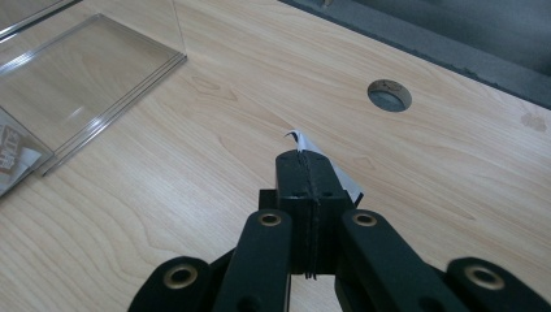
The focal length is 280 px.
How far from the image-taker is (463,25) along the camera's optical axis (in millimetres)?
1415

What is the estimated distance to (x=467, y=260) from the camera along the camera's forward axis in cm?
6.0

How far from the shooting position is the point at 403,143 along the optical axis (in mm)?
280

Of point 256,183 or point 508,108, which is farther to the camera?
point 508,108

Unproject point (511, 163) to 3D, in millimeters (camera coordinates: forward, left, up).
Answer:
(274, -231, -7)

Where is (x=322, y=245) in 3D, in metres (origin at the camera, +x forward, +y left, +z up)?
(0.082, -0.014, -0.026)

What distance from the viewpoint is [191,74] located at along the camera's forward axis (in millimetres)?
317

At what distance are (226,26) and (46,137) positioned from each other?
237mm

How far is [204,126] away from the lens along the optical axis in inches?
11.01

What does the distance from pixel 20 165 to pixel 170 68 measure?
16.5cm

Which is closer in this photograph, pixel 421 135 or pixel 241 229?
pixel 241 229

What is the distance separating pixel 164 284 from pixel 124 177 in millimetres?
220

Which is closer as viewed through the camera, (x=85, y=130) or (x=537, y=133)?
(x=85, y=130)

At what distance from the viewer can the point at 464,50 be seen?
131.6 cm

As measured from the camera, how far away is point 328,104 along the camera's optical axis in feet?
0.993

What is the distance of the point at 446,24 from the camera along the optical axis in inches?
55.82

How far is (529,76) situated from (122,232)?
166.3 cm

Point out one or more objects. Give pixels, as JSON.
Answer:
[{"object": "single sachet", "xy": [348, 181]}, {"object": "clear box", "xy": [91, 83]}]
